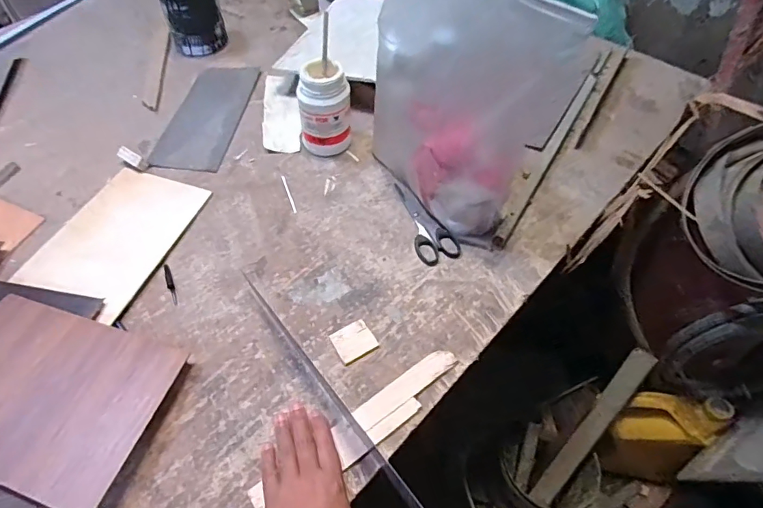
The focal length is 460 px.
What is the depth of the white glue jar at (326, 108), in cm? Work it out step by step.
Edges: (319, 58), (321, 157)
Physical size parallel to the image plane ≈ 15.4 cm
Size in pixels = √((321 - 319)² + (157 - 58)²) = 99 px
Depth = focal length · physical size / size in pixels = 460 · 15.4 / 99 = 71.6 cm
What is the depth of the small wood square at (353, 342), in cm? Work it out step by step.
Edges: (335, 351), (371, 331)
Physical size parallel to the image plane ≈ 4.8 cm
Size in pixels = √((371 - 335)² + (351 - 331)²) = 41 px
Depth = focal length · physical size / size in pixels = 460 · 4.8 / 41 = 53.9 cm
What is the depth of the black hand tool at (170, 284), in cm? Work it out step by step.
Edges: (165, 264), (175, 304)
Physical size parallel to the image plane ≈ 5.5 cm
Size in pixels = √((175 - 165)² + (304 - 264)²) = 41 px
Depth = focal length · physical size / size in pixels = 460 · 5.5 / 41 = 61.7 cm
